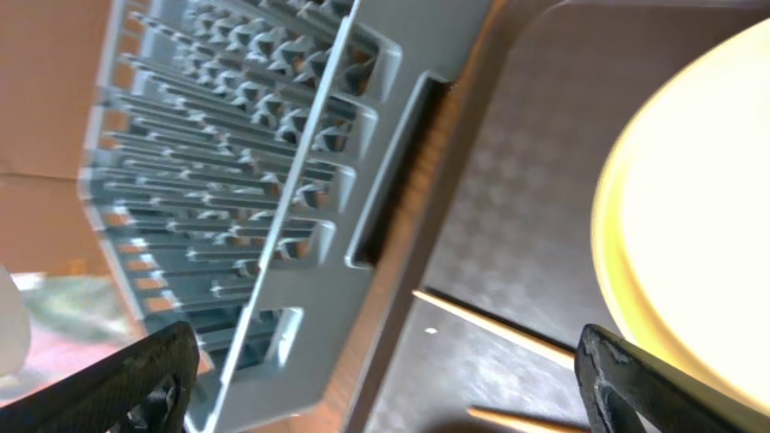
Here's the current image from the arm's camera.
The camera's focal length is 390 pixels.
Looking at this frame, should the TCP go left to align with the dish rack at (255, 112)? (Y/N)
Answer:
Y
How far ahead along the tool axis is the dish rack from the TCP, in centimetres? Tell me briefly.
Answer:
About 35.0 cm.
